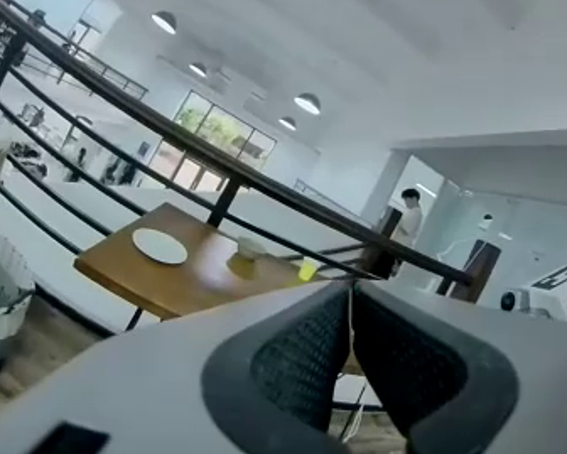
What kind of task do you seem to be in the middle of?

Probably handling tableware on a table

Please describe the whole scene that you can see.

The view is tilted and shows a wooden table with a few pieces of tableware on it, beside a dark curved railing. Behind it is a bright, white-walled indoor space with hanging lamps, a large window and a person standing near a doorway. Dark, textured gripper fingers fill the lower part of the view.

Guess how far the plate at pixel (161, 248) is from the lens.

71.5 centimetres

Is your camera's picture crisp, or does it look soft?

Rather soft and slightly blurry

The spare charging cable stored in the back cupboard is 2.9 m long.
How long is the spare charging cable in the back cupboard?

2.9 m

